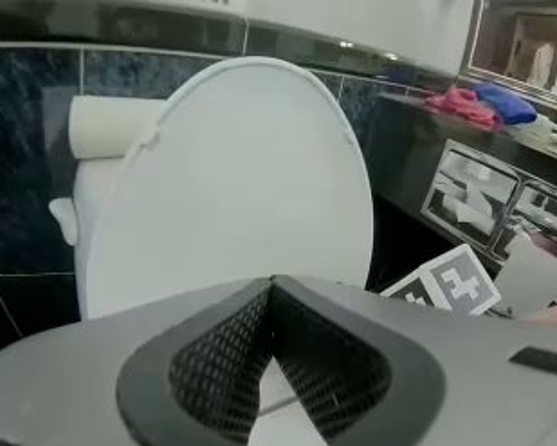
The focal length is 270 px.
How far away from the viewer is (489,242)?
0.43 m

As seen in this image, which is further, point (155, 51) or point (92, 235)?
point (155, 51)

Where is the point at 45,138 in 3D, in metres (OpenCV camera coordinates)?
(-0.334, -0.099, 0.305)

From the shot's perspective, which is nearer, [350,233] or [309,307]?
[309,307]

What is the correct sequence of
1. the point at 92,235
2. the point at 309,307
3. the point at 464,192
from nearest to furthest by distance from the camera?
the point at 309,307, the point at 92,235, the point at 464,192

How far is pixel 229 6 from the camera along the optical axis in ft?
1.01

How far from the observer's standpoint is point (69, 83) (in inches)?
10.95

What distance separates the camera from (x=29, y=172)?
0.32 metres

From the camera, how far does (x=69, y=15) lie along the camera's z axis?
0.732ft

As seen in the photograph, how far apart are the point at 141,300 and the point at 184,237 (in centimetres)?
7.5

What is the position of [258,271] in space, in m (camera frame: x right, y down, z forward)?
(-0.024, 0.060, 0.345)

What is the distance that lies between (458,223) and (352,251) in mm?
258

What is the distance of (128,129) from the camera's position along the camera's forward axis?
0.30m

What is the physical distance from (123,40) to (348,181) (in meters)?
0.35

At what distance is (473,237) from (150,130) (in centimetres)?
54.2

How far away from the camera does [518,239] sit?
0.38 metres

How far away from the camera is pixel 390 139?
0.56 meters

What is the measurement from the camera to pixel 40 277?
0.43m

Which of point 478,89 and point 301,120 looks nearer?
point 301,120

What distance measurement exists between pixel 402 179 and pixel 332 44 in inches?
12.78

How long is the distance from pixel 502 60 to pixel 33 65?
1.13 metres

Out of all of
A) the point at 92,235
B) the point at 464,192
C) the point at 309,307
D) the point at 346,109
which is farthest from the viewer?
the point at 346,109

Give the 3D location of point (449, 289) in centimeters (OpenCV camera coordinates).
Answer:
(15.3, 6.8, 23.4)
